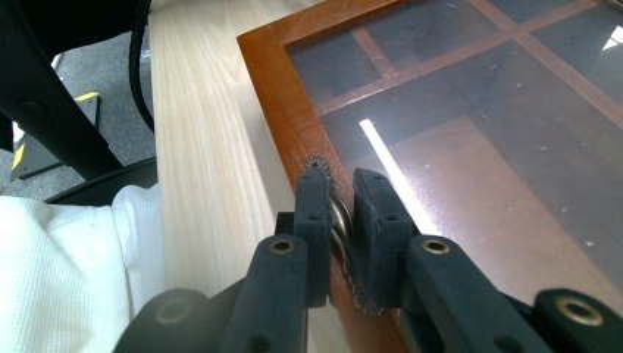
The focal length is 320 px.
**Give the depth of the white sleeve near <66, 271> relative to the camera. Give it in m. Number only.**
0.246

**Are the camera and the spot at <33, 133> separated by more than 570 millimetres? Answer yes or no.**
no

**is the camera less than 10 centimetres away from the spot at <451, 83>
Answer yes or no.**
no

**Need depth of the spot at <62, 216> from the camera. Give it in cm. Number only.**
30.6

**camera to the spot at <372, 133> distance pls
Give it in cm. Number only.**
17.4

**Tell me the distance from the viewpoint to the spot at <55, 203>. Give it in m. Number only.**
0.413

